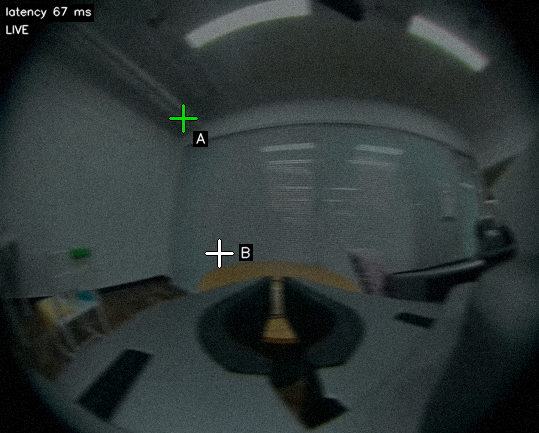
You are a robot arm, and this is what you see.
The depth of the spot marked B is 5.0 ft.
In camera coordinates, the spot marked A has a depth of 5.3 ft.
